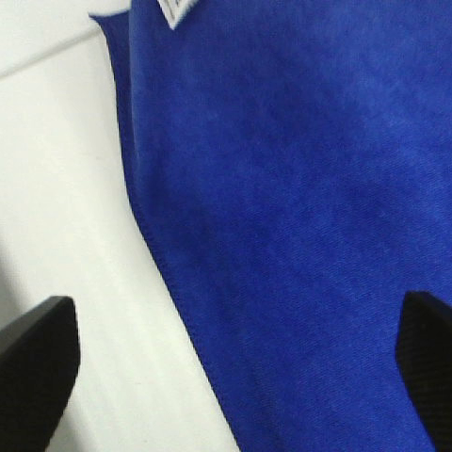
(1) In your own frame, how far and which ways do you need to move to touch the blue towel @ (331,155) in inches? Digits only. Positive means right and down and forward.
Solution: 2.3, -0.1, 6.4
